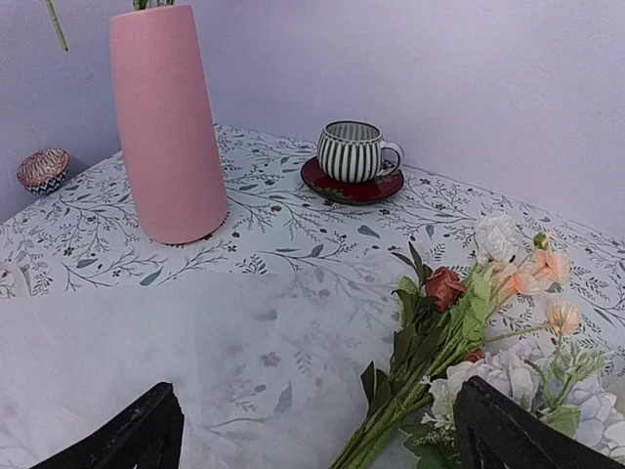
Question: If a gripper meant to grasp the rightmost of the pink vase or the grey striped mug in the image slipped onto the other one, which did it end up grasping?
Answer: the pink vase

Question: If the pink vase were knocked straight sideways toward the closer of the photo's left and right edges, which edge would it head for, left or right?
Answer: left

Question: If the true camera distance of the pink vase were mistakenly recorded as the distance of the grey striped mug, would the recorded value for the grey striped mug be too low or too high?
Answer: too low

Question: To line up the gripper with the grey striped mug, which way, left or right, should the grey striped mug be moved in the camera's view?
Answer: left

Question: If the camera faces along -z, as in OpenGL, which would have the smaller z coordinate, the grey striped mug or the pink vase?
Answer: the grey striped mug

